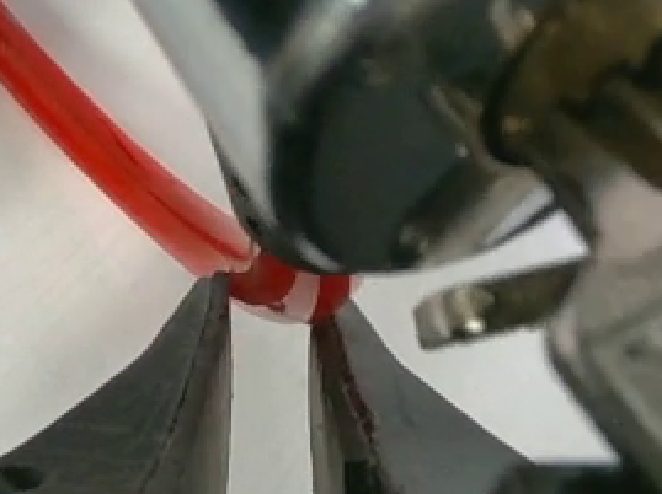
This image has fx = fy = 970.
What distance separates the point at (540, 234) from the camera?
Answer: Approx. 24.4 cm.
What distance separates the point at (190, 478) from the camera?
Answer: Approx. 8.0 cm.
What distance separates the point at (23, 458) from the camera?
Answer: Approx. 8.2 cm.
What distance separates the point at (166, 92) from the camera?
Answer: Approx. 22.9 cm.
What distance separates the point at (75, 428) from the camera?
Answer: Approx. 8.9 cm.
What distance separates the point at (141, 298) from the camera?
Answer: Approx. 21.6 cm.
